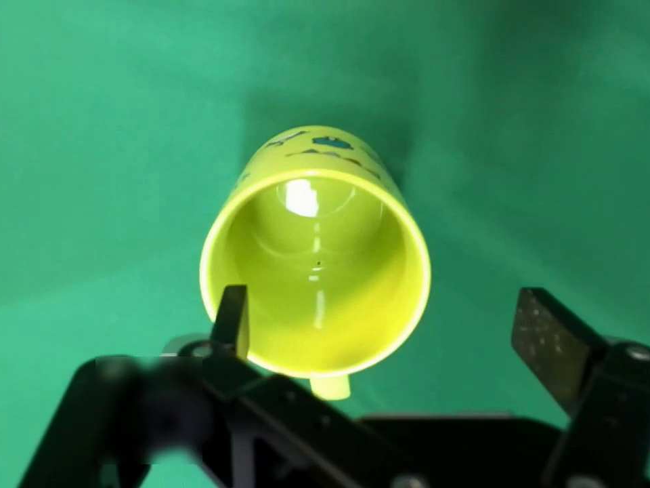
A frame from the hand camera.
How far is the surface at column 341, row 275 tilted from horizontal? Roughly 85 degrees
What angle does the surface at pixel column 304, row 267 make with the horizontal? Roughly 78 degrees
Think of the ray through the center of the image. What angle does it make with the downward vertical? Roughly 23 degrees
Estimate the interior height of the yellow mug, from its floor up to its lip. Roughly 9.6 cm
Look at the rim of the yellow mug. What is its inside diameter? Roughly 7.8 cm
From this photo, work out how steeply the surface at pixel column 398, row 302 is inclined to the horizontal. Roughly 87 degrees
